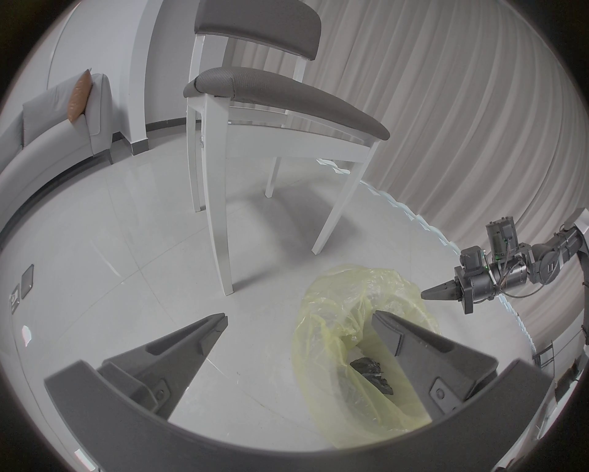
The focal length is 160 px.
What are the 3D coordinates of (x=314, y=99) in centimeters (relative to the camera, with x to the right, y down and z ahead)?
(2.2, -15.8, 14.6)

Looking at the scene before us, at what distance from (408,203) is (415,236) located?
39.6 centimetres

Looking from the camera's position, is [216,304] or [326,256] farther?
[326,256]

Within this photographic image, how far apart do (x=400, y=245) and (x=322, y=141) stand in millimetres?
808

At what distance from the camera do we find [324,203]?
851mm

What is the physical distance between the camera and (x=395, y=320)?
7.4 cm

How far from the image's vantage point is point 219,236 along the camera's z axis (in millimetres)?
244

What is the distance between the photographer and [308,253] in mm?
573

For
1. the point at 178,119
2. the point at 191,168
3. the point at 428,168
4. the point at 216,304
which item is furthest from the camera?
the point at 178,119

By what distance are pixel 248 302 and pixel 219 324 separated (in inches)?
13.69

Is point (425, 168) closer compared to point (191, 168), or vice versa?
point (191, 168)

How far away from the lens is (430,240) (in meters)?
0.974

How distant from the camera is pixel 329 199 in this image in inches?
35.62

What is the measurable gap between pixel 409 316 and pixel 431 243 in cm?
108.3

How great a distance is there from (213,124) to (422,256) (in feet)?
3.593

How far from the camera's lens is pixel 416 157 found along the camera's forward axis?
955 millimetres

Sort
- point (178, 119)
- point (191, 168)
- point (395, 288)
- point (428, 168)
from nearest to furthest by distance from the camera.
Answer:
point (395, 288) → point (191, 168) → point (428, 168) → point (178, 119)

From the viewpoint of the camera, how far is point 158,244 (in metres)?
0.416

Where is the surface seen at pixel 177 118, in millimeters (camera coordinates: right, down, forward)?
(-1396, -1396, 1314)

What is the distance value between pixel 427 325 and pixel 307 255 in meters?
0.416

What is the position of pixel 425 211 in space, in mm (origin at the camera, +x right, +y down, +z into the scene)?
(1098, -210, 1100)

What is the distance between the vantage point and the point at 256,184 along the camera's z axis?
80.4 cm

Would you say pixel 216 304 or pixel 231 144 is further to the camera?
pixel 216 304
